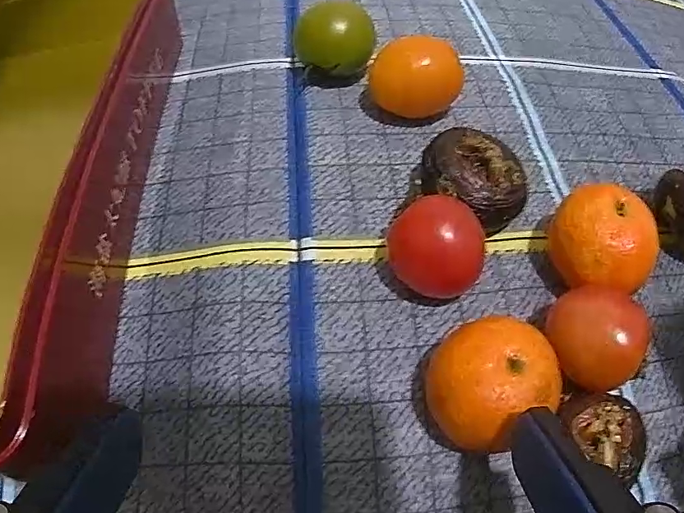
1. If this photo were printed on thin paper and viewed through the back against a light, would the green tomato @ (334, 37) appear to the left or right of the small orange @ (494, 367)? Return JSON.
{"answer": "right"}
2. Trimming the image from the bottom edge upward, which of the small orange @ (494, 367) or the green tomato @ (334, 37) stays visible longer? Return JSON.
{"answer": "the green tomato"}
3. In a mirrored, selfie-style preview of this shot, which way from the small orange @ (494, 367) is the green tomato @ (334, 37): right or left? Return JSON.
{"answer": "right"}
